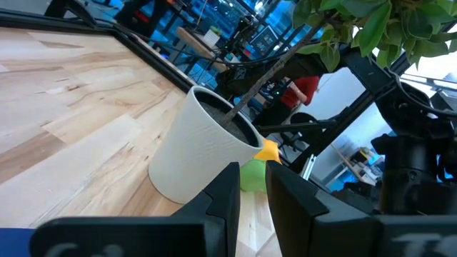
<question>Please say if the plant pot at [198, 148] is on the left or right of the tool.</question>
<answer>left</answer>
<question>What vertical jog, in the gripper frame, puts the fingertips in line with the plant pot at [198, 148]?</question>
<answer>down by 0.063 meters</answer>
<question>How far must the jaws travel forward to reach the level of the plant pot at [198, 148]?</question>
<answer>approx. 0.164 meters</answer>
